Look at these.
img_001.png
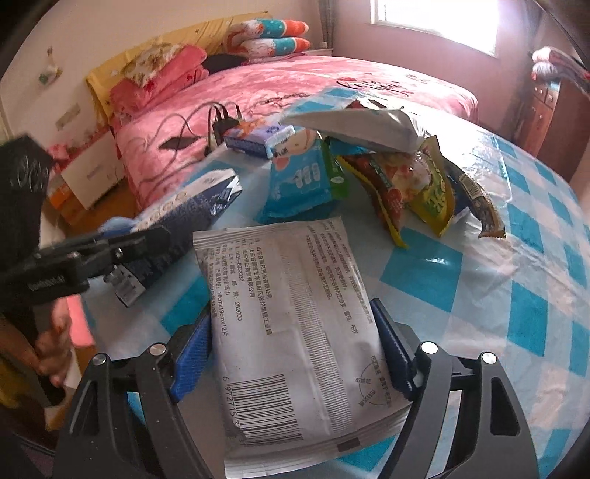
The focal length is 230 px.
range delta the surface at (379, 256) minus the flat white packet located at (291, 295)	5.4 cm
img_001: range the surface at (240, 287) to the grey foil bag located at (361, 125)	11.3 cm
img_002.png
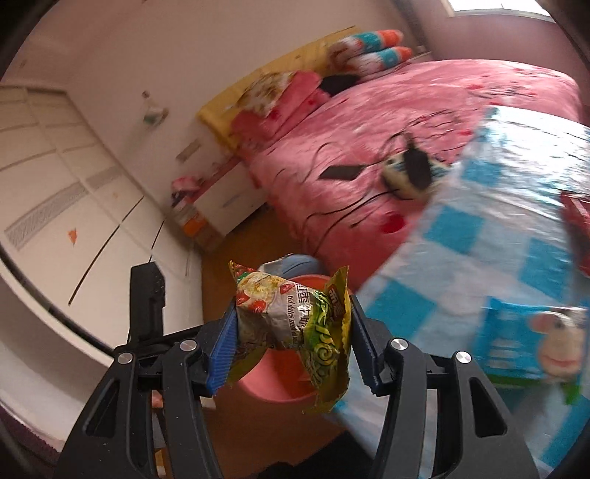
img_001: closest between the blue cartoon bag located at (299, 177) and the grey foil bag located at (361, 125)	the grey foil bag
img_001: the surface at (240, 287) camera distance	10.3 cm
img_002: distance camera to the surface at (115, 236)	108.2 cm
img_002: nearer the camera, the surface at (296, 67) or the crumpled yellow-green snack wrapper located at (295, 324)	the crumpled yellow-green snack wrapper located at (295, 324)
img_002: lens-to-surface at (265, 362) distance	38.2 cm
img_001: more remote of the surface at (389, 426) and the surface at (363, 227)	the surface at (363, 227)
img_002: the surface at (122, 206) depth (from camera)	131.7 cm
